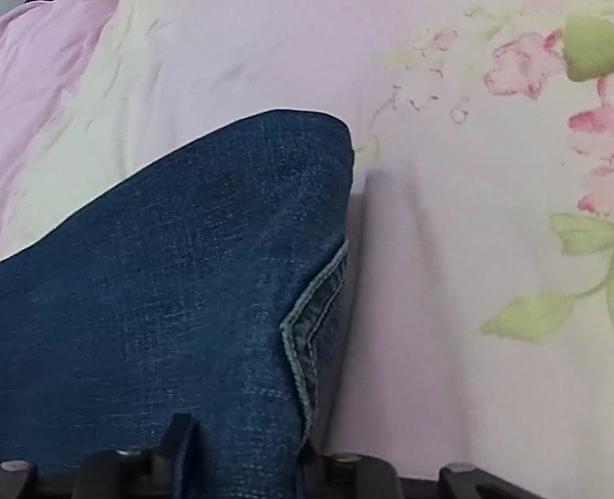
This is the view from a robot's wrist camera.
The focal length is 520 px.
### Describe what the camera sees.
A folded piece of dark blue denim lies on pale pink fabric printed with flowers and green leaves. The dark fingers of a gripper show along the bottom edge, right by the denim.

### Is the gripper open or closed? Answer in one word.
Open

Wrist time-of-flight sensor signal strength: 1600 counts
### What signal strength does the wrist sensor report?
The wrist sensor reports a signal strength of 1600 counts.

### Let me know the depth of the point at (528, 113). Measure in centimetres.
16.2

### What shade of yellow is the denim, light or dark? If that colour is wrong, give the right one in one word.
Blue

